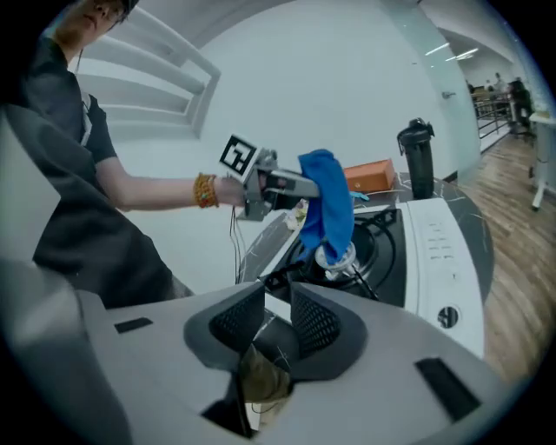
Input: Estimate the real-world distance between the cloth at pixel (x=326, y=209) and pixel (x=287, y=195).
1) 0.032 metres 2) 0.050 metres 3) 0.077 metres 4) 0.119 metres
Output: 3
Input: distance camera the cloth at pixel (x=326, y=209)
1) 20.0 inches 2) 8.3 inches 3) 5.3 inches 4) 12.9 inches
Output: 2
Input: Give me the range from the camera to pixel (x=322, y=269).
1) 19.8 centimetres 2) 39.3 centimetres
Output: 1
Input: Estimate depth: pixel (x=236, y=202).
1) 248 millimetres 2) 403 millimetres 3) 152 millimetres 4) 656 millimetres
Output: 1
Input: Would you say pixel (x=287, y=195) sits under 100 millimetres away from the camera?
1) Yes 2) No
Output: 2
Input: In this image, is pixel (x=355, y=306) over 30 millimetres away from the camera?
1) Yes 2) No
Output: 1
